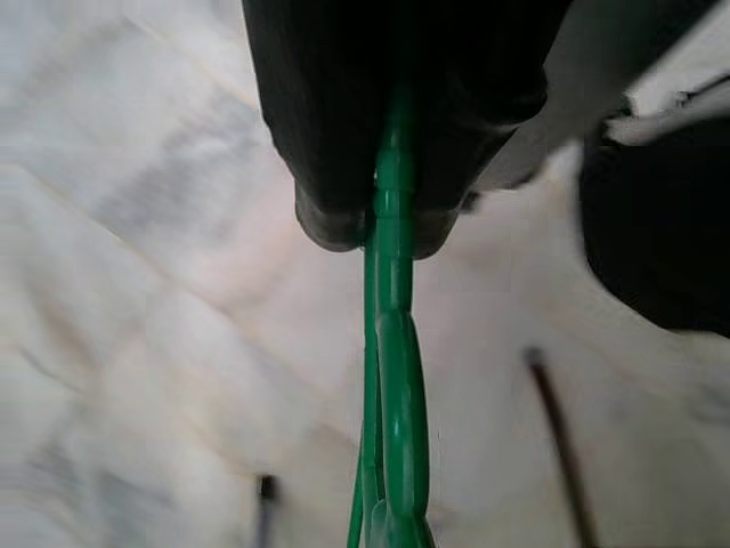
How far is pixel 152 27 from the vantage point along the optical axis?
0.618 metres

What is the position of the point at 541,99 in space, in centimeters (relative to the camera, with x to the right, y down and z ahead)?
(2.7, -2.8, 6.9)

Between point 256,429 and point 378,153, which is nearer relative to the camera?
point 378,153

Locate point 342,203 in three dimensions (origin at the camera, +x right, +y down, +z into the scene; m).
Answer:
(-0.003, -0.012, 0.070)

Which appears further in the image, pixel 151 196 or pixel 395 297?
pixel 151 196

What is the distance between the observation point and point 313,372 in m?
0.610

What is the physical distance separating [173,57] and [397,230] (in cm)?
68.4

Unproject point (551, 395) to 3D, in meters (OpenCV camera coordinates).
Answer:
(0.247, 0.147, 0.595)

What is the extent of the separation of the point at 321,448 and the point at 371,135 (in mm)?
600

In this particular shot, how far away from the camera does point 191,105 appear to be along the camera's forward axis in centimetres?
61.6

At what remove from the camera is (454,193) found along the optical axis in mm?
69

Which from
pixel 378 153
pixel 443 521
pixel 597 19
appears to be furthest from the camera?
pixel 443 521

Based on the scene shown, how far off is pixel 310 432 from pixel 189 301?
241mm

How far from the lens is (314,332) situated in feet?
2.005

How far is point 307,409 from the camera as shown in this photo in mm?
610

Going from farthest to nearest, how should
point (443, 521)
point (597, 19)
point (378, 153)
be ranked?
point (443, 521), point (597, 19), point (378, 153)

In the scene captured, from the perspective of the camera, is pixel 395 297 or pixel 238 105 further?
pixel 238 105

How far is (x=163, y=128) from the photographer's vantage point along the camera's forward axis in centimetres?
61.7

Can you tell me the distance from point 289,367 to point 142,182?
32.4 centimetres

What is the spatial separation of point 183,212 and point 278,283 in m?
0.164

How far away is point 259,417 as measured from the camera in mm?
612

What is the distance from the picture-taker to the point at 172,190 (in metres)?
0.617

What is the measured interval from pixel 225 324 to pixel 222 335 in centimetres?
1.4
